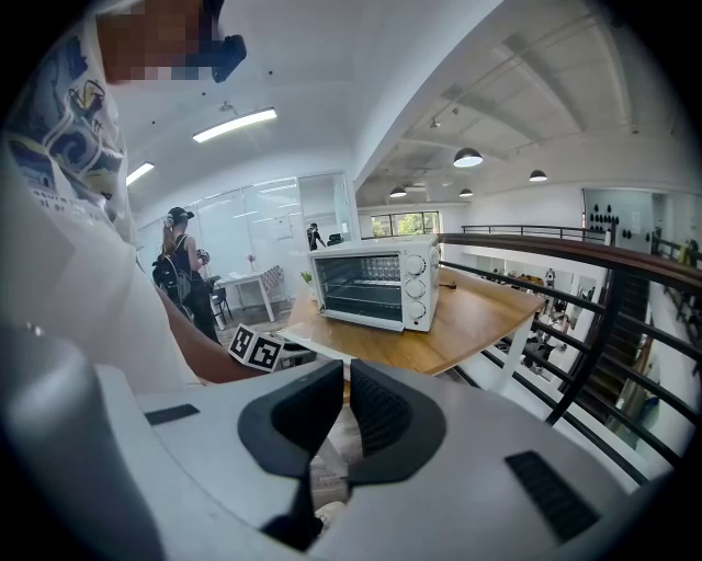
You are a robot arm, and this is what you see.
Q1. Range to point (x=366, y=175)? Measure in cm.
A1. 287.2cm.

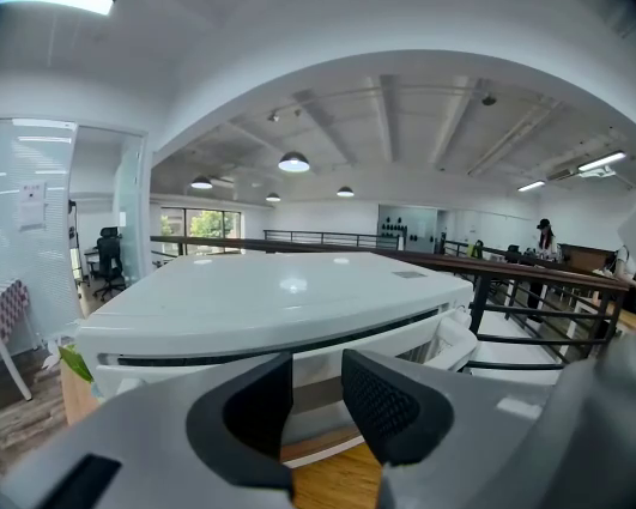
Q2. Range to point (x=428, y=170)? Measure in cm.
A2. 460.0cm.

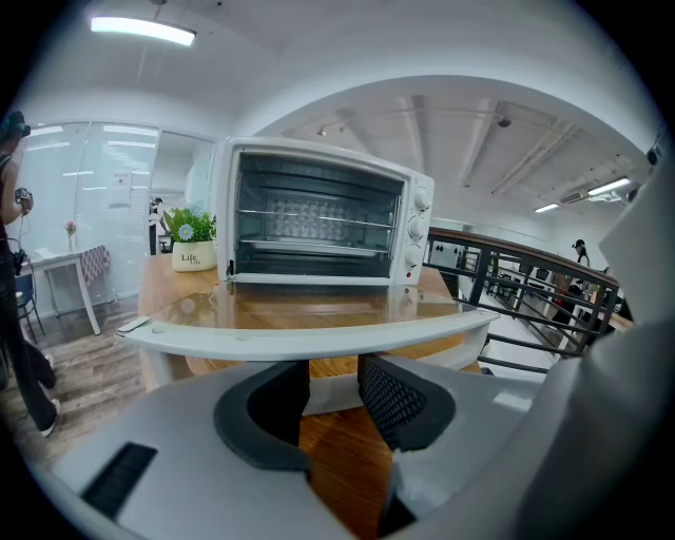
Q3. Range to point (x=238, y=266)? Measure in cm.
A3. 25.3cm.

